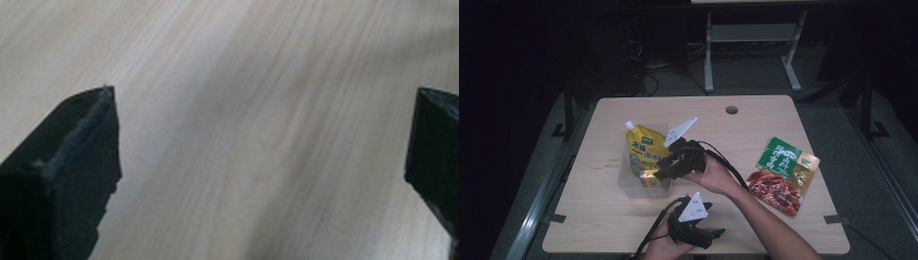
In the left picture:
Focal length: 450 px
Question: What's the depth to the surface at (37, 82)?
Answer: 18.3 cm.

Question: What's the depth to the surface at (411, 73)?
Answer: 19.6 cm.

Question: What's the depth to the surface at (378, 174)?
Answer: 16.9 cm.

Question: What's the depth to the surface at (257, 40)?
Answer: 20.2 cm.

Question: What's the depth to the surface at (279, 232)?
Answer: 15.6 cm.

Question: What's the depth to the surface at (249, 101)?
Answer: 18.3 cm.

